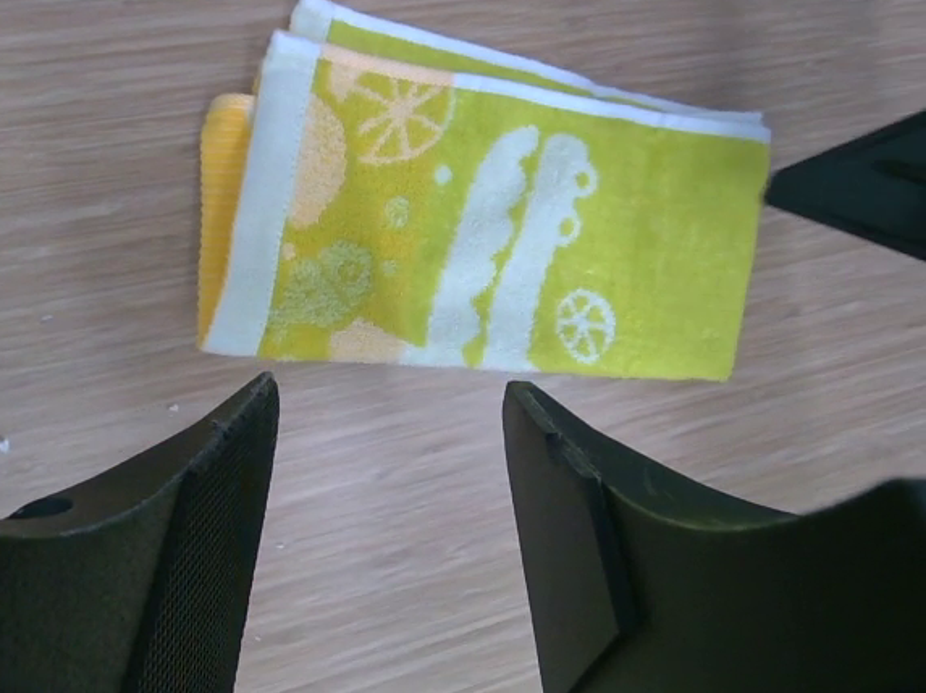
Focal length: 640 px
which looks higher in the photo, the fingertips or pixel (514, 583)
the fingertips
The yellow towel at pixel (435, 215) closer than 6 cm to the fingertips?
no
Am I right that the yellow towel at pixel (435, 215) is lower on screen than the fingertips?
no
